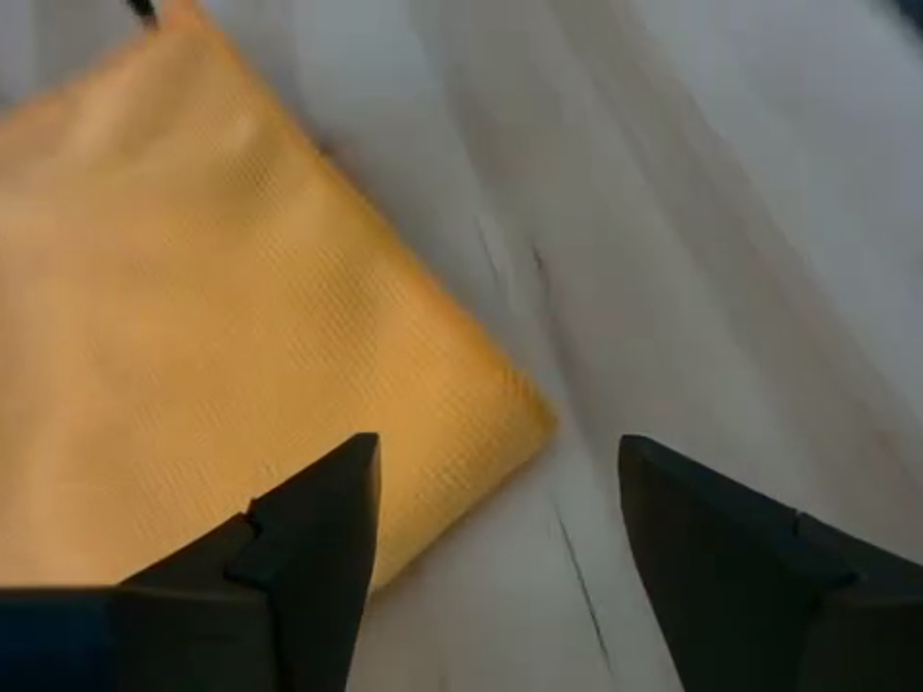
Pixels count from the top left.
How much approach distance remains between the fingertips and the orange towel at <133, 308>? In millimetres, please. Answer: 69
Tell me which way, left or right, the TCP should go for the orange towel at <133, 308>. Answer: left
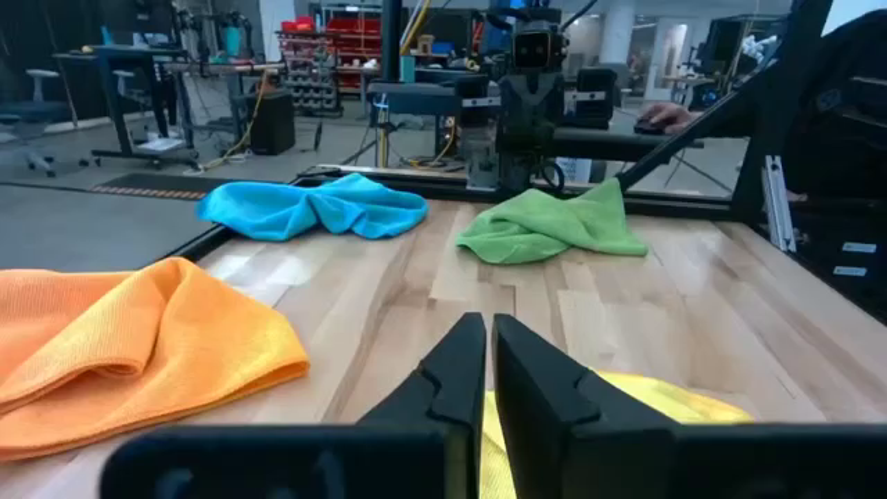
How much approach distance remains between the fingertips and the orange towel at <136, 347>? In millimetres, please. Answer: 153
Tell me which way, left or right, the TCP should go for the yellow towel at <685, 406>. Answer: right
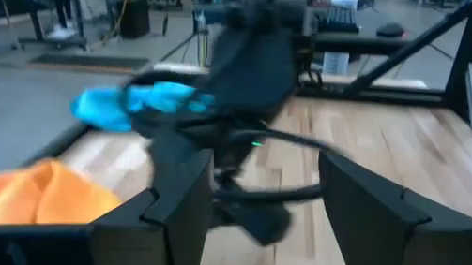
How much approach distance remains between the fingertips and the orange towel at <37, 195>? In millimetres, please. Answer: 213
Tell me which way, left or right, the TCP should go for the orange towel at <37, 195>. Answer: left
